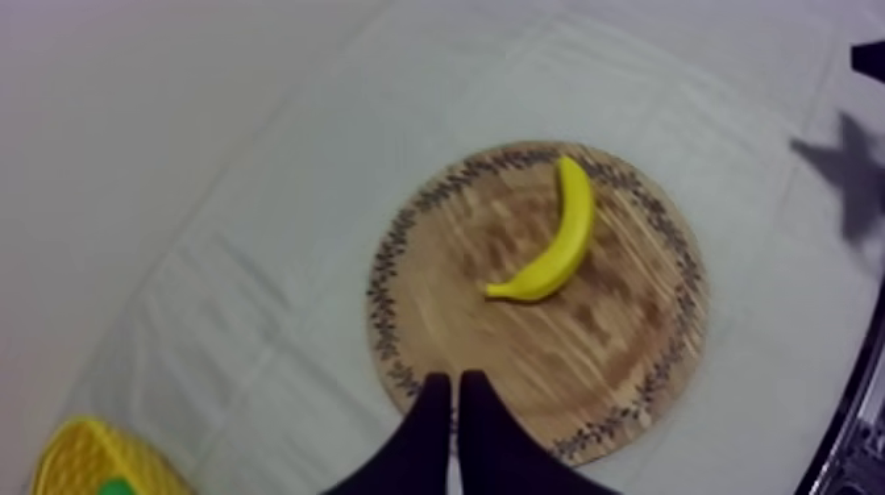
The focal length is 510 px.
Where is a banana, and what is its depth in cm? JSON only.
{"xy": [545, 274], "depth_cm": 46.0}
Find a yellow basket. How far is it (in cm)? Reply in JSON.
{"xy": [94, 454], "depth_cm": 41.7}
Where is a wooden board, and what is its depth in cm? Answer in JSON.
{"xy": [588, 354], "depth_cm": 44.2}
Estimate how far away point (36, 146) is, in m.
0.350
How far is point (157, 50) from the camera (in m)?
0.406
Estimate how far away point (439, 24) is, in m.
0.631
